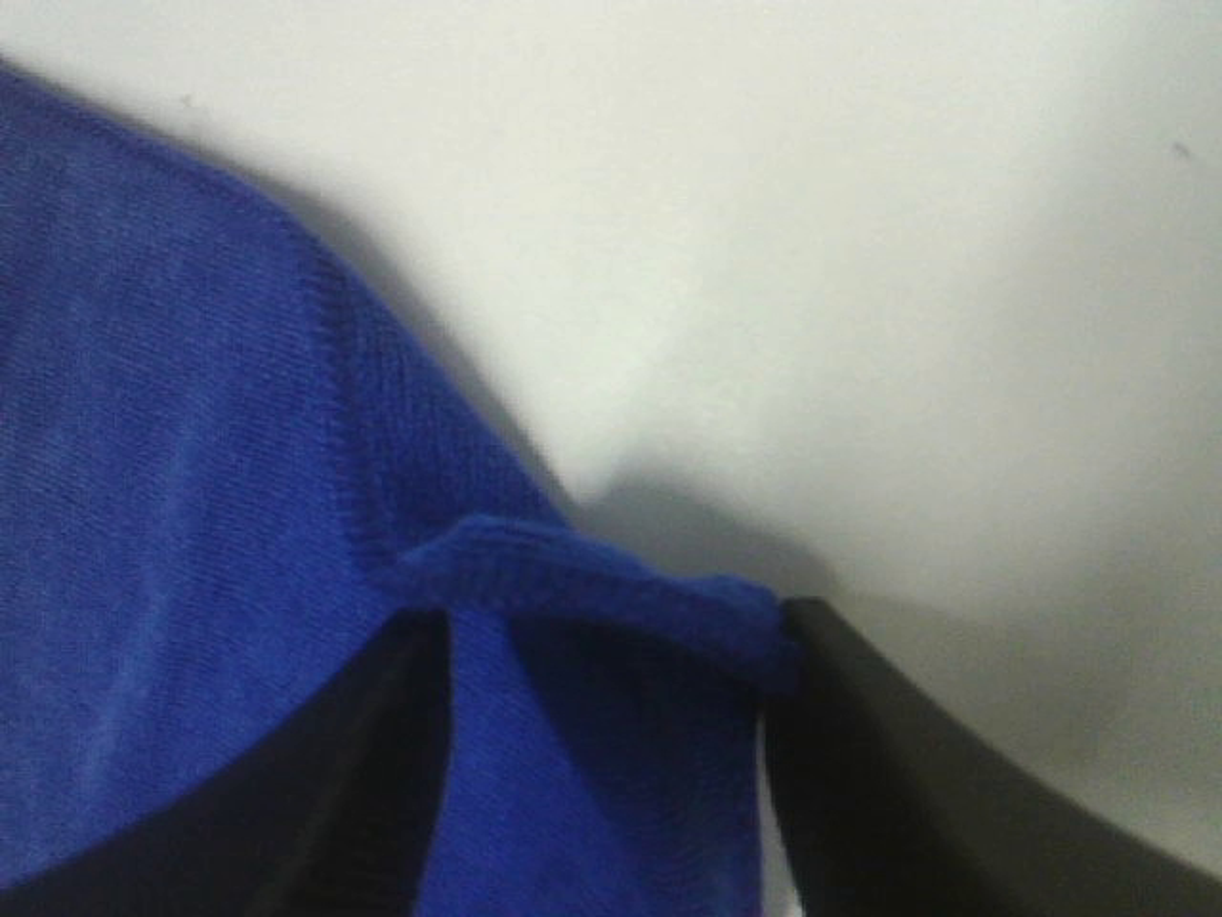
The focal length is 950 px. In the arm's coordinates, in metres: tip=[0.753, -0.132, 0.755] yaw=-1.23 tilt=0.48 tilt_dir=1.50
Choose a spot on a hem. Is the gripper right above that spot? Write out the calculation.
Hem: pixel (594, 595)
Going straight down, the gripper lands at: (629, 658)
Gap right in the picture ≈ 0.000 m
Gap up in the picture ≈ 0.012 m
Picture right, in the arm's axes = (cos(yaw), sin(yaw)) = (cos(-1.23), sin(-1.23)) = (0.334, -0.942)
Picture up, in the arm's axes = (-sin(yaw), cos(yaw)) = (0.942, 0.334)
Move = gap right · picture right + gap up · picture up = 0.000 · (0.334, -0.942) + 0.012 · (0.942, 0.334) = (0.011, 0.004) m
New position = tip + move = (0.753, -0.132) + (0.011, 0.004) = (0.764, -0.128) m
Distance to move = √(0.011² + 0.004²) = 0.012 m
Lined up (within 0.02 m)? 0.012 < 0.02, so yes
